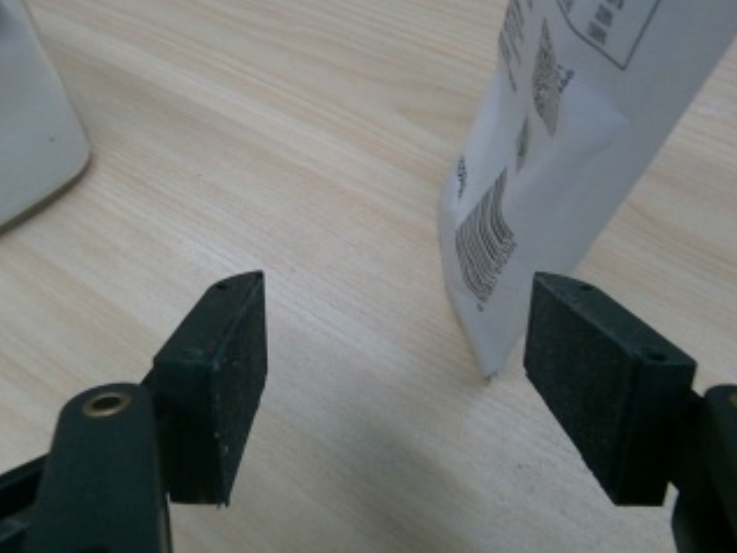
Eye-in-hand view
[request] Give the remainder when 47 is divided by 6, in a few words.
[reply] The remainder is 5
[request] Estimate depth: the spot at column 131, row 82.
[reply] approximately 8.3 inches
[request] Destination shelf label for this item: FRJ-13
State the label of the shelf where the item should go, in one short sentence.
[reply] The item should go to shelf FRJ-13.
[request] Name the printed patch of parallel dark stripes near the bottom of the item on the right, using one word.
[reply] Barcode
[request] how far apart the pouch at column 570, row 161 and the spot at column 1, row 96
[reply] approximately 5.9 inches
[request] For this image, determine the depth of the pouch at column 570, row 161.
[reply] approximately 3.7 inches
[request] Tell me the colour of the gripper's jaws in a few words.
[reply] Black or very dark
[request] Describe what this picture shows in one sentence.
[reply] Two dark gripper jaws are open above a pale wood-grain surface, with a white printed package on the right and part of a pale object at the upper left.
